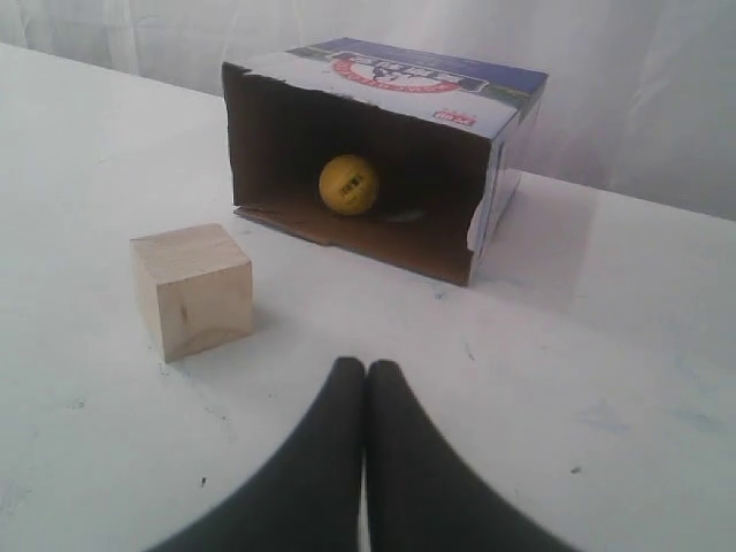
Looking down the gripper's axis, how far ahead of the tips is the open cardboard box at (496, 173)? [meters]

Roughly 0.335 meters.

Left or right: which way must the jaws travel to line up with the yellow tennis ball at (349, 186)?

I'm going with left.

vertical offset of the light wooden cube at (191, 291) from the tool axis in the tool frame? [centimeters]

The TCP, moving up or down in the gripper's own frame to center on the light wooden cube at (191, 291), needs to go 7.5 centimeters down.

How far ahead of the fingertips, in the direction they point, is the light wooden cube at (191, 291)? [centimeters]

The light wooden cube at (191, 291): 22.2 centimeters.

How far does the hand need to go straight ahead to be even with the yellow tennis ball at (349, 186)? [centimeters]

40.8 centimeters from the fingertips.

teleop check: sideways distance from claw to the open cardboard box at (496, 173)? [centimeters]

Just about 10.6 centimeters to the right.

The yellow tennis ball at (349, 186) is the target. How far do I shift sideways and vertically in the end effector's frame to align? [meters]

It's 0.011 meters to the left and 0.054 meters down.

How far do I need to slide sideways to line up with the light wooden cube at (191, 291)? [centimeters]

Estimate: 10.6 centimeters to the left.

